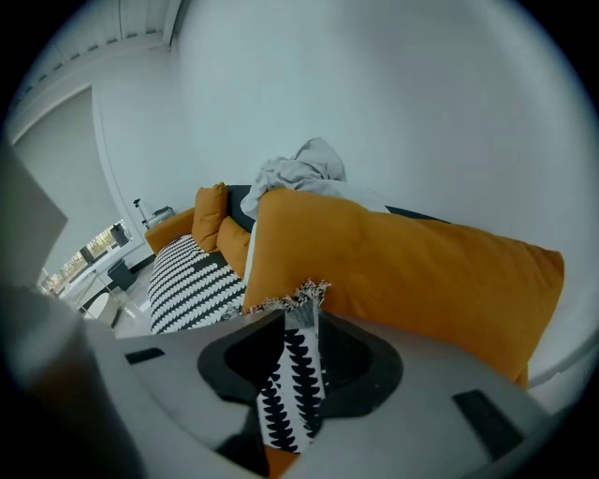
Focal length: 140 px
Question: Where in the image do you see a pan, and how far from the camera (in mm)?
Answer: No pan in view, so I can't say.

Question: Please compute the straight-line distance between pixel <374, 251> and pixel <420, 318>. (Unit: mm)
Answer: Approximately 78 millimetres.

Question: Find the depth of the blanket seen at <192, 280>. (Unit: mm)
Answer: The blanket seen at <192, 280> sits about 519 millimetres away.

